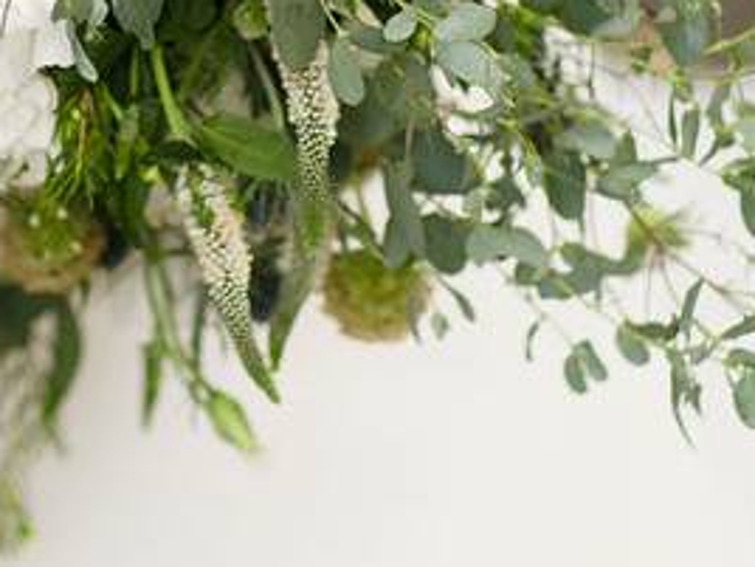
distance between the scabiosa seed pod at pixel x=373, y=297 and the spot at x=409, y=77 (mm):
144
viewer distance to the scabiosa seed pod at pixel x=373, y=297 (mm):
956
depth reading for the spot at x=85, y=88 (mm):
880
